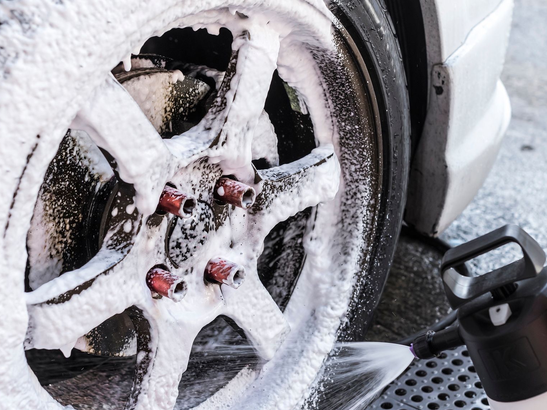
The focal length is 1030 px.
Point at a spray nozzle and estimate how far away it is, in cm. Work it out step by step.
Location: (436, 342)
Edge pixels: (412, 351), (459, 334)
Size in the image = √((459 − 412)² + (351 − 334)²) = 50 px
Physical size ≈ 5.8 cm
Depth = focal length × physical size / size in the image = 1030 × 5.8 / 50 = 119.5 cm
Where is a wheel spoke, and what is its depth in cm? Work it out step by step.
Location: (235, 104)
Edge pixels: (210, 159), (270, 31)
Size in the image = √((270 − 210)² + (159 − 31)²) = 141 px
Physical size ≈ 15.3 cm
Depth = focal length × physical size / size in the image = 1030 × 15.3 / 141 = 111.8 cm
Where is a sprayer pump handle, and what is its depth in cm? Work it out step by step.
Location: (493, 278)
Edge pixels: (443, 285), (540, 246)
Size in the image = √((540 − 443)² + (285 − 246)²) = 105 px
Physical size ≈ 11.1 cm
Depth = focal length × physical size / size in the image = 1030 × 11.1 / 105 = 108.9 cm
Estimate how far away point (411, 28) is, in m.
1.357
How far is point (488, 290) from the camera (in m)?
1.107
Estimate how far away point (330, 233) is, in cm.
134.3
